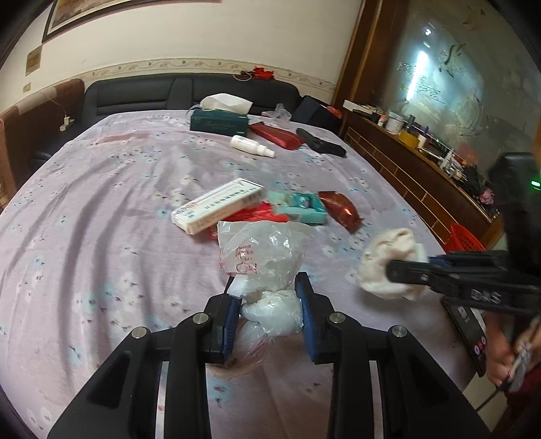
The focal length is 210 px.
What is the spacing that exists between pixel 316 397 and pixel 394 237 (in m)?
0.149

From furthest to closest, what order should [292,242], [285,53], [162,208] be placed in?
[285,53] → [162,208] → [292,242]

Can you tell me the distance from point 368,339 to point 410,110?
131.1 centimetres

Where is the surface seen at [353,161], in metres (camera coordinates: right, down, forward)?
(0.241, -0.181, 0.542)

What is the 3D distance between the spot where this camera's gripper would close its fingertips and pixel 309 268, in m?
0.109

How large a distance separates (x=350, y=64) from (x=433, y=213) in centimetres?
128.4

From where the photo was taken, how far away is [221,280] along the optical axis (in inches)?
7.58

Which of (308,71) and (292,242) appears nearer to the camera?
(292,242)

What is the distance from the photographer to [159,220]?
23.0 centimetres

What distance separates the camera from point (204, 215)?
0.695 ft

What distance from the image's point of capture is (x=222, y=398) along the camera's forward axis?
11.1cm

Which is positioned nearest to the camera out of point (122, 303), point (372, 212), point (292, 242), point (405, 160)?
point (292, 242)

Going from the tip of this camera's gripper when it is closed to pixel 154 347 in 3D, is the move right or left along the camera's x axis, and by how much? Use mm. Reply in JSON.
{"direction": "left", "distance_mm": 46}

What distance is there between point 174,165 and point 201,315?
0.319 metres

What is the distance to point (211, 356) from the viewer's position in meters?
0.064

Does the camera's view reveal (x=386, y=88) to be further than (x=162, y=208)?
Yes

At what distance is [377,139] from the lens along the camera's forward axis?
3.078 ft

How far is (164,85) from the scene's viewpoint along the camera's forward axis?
1.107 metres

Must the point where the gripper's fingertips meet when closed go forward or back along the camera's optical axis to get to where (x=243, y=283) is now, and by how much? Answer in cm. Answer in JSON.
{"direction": "back", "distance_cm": 3.5}

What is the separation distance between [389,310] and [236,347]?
0.203m

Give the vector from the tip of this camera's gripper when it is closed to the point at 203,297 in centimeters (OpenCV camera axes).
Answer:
(-5.9, 3.1, 4.4)

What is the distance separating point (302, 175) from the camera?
39.8 centimetres

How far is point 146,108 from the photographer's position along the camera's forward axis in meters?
1.140

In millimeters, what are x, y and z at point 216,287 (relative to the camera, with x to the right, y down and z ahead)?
(-50, 59, 185)

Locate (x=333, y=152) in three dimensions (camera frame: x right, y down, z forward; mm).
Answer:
(179, -203, 538)

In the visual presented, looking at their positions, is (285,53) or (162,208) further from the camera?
(285,53)

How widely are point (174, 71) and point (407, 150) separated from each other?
1.720m
